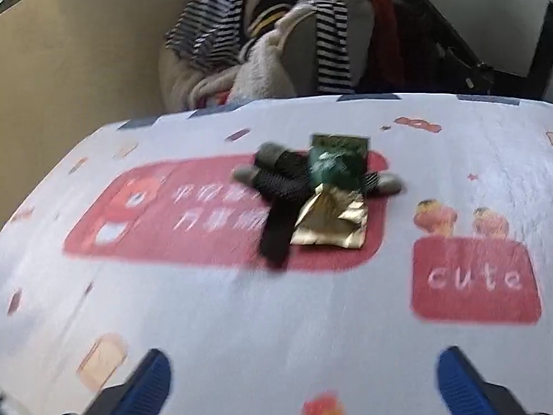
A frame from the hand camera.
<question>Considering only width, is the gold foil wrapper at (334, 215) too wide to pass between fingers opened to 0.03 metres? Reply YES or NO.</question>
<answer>YES</answer>
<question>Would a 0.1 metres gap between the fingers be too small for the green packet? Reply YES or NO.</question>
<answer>NO</answer>
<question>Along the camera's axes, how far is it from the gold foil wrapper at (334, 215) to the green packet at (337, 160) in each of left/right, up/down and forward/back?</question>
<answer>Right: 0.004 metres, up: 0.050 metres, forward: 0.010 metres</answer>
